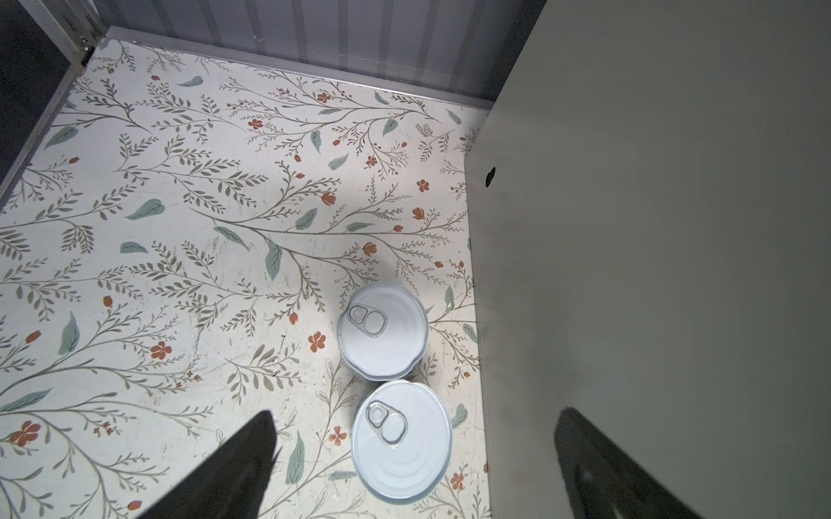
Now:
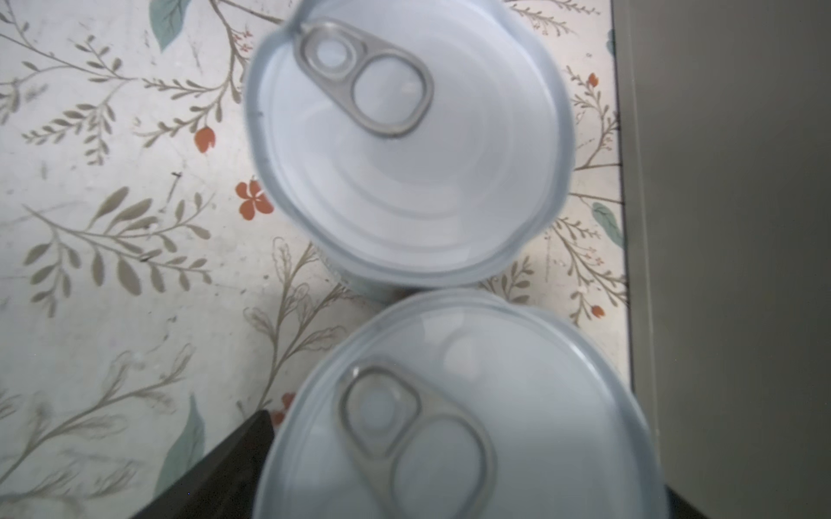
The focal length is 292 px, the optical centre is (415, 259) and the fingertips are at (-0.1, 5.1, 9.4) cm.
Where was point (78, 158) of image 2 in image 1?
[243, 334]
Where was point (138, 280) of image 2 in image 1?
[272, 384]
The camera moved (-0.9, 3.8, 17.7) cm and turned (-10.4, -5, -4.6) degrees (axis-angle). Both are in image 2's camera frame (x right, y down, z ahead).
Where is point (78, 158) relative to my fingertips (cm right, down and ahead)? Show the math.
Same point in image 1: (243, 334)
Lens distortion: small
Corrected for the turn = (243, 334) rotated by (10.4, 5, 4.6) degrees = (276, 265)
Parallax in x = 276 − 78 = 198 px
Pixels from centre = 276 − 415 = -139 px
Depth = (focal length × move right − pixels from centre × move ahead) / parallax = (292 × (-0.9) − (-139) × 17.7) / 198 = (-262.8 − (-2460.3)) / 198 = 2197.5 / 198 = 11.1 cm
Right of the camera ≈ -12.9 cm
Down from the camera ≈ -3.6 cm
Offset = (right, down, depth) − fingertips = (-12.9, -3.6, 11.1) − (-0.1, 5.1, 9.4) = (-12.8, -8.7, 1.7) cm
Between the fingers? no
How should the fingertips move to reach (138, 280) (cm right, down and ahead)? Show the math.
Same point in image 1: (272, 384)
Lens distortion: small
Corrected for the turn = (272, 384) rotated by (10.4, 5, 4.6) degrees = (302, 312)
Parallax in x = 302 − 138 = 164 px
Pixels from centre = 302 − 415 = -113 px
Depth = (focal length × move right − pixels from centre × move ahead) / parallax = (292 × (-0.9) − (-113) × 17.7) / 164 = (-262.8 − (-2000.1)) / 164 = 1737.3 / 164 = 10.6 cm
Right of the camera = (x − centre x) × depth / focal length = (138 − 415) × 10.6 / 292 = -10.1 cm
Down from the camera = (y − centre y) × depth / focal length = (280 − 259) × 10.6 / 292 = 0.8 cm
Offset = (right, down, depth) − fingertips = (-10.1, 0.8, 10.6) − (-0.1, 5.1, 9.4) = (-10.0, -4.3, 1.2) cm
Between the fingers? no
